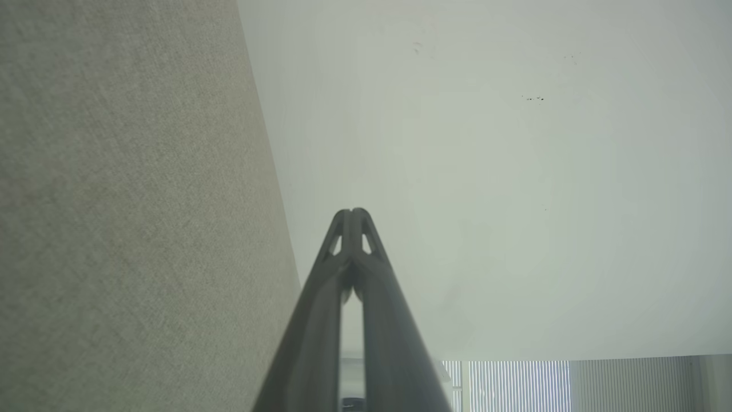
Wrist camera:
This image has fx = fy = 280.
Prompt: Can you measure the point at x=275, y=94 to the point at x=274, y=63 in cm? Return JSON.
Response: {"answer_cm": 5.4}

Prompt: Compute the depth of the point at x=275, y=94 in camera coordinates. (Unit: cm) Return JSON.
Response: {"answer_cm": 53.4}

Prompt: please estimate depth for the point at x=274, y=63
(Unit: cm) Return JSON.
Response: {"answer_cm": 51.2}

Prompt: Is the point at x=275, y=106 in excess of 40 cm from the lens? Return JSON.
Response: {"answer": true}

